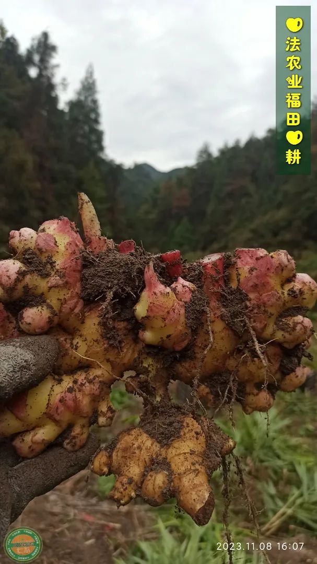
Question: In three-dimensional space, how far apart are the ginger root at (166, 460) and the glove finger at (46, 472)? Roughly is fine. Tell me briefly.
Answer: roughly 9 centimetres

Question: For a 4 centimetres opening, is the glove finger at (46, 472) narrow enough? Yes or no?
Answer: Yes

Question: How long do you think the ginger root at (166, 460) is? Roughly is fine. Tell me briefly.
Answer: Around 9 centimetres long.

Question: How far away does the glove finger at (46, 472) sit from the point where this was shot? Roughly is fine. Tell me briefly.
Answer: 37 centimetres or so.

